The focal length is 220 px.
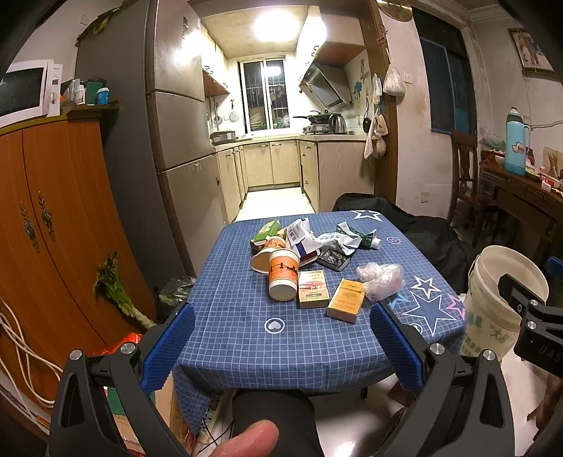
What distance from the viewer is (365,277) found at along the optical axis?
1.266 feet

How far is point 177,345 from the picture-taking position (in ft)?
0.284

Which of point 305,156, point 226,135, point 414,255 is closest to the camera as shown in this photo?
point 414,255

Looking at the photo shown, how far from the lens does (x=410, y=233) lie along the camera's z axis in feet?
4.122

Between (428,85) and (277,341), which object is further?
(428,85)

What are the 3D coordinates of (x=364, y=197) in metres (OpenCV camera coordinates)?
(0.624, -0.310, 1.526)

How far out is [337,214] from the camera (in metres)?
0.766

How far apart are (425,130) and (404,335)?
1.828 meters

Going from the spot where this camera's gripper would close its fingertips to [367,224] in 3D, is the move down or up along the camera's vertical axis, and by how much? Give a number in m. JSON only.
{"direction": "up", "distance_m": 0.080}

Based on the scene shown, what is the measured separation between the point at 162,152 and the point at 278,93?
316.0cm

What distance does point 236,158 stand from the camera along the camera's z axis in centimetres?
239.0

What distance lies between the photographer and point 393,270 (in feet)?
1.180

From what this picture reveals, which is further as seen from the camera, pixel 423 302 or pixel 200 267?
pixel 200 267

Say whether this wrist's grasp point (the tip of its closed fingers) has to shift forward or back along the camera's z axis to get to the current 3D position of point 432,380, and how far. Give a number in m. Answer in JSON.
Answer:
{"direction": "back", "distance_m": 0.084}

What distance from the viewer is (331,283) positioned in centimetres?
44.2

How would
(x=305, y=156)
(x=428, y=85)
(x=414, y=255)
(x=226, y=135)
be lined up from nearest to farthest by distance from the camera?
(x=414, y=255) < (x=428, y=85) < (x=305, y=156) < (x=226, y=135)

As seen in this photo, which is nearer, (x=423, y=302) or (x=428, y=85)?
(x=423, y=302)

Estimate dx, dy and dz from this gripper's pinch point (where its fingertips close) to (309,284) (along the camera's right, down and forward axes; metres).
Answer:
(0.056, 0.055, 0.284)

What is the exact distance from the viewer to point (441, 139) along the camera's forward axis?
1.277 m

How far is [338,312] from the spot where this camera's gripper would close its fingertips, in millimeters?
258

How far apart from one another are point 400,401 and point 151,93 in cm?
149.5

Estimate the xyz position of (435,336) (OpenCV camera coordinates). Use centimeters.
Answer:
(26.6, 17.0, 27.4)

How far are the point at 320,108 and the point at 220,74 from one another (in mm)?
1651

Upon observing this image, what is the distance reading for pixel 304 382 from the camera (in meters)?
0.277

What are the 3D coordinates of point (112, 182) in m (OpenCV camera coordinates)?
(-0.771, -0.257, 0.744)

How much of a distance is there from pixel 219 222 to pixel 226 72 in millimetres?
2823

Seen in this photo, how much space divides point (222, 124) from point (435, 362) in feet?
12.144
